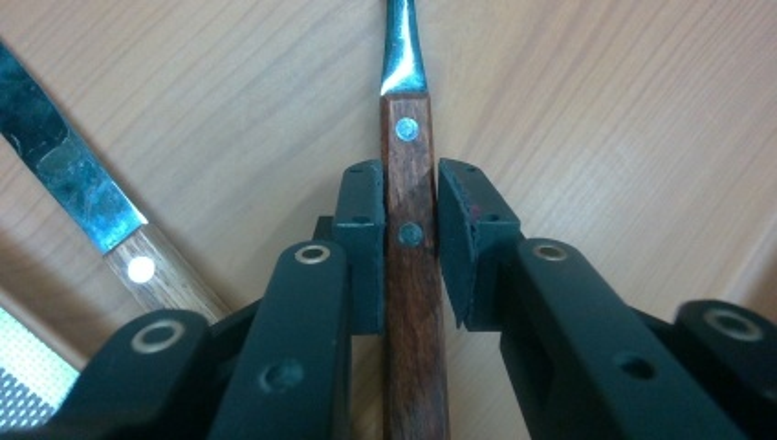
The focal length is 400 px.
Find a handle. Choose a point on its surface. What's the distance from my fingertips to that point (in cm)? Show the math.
Where the fingertips would meet: at (406, 202), depth ≈ 10.8 cm
Handle: at (147, 263), depth ≈ 12.5 cm
Ahead = object depth - fingertip depth = 12.5 - 10.8 = 1.7 cm
Right of the fingertips ≈ -8.1 cm
Down from the fingertips ≈ 1.8 cm
Total distance = √(ahead² + right² + down²) = √(1.7² + (-8.1)² + 1.8²) = 8.5 cm
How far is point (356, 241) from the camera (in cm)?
8.3
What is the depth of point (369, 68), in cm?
14.2
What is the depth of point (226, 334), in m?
0.070
